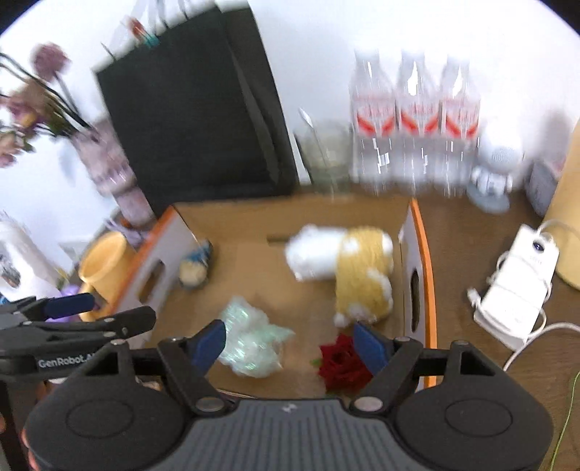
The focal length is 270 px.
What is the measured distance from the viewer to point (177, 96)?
282 mm

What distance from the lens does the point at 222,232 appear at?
1.251 feet

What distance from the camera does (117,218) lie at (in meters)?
0.555

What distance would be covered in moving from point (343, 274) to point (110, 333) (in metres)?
0.211

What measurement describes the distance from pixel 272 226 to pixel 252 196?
6.9 centimetres

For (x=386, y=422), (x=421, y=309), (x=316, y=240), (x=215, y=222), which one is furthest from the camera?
(x=215, y=222)

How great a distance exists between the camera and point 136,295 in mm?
300

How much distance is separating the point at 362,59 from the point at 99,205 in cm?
79.7

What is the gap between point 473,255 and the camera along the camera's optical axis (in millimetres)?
293

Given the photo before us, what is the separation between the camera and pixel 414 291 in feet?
0.783

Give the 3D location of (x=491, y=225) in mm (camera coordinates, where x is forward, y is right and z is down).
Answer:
(316, 298, -53)

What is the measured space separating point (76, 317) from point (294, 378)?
12.48 inches

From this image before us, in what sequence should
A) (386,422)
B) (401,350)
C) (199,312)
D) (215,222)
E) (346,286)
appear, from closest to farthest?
1. (386,422)
2. (401,350)
3. (346,286)
4. (199,312)
5. (215,222)

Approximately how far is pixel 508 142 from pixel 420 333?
30.5 cm

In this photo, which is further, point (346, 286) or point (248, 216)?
point (248, 216)

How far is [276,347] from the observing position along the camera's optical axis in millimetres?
245

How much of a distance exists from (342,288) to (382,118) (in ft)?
0.764

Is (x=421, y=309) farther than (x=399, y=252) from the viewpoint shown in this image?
No

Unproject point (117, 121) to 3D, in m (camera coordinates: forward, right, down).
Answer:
(0.321, -0.275, -0.222)

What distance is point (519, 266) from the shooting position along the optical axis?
22.2 centimetres

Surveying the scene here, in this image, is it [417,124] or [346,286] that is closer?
[346,286]

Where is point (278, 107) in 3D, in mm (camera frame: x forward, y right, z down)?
(362, -18, -235)

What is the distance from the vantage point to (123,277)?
1.085ft
